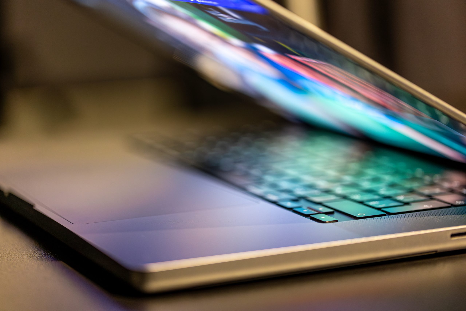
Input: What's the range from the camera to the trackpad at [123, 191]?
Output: The trackpad at [123, 191] sits 40.4 cm from the camera.
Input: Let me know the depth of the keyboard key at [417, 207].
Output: The photo places the keyboard key at [417, 207] at a depth of 35.2 cm.
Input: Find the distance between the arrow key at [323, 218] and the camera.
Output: From where the picture was taken, the arrow key at [323, 218] is about 33.7 cm away.
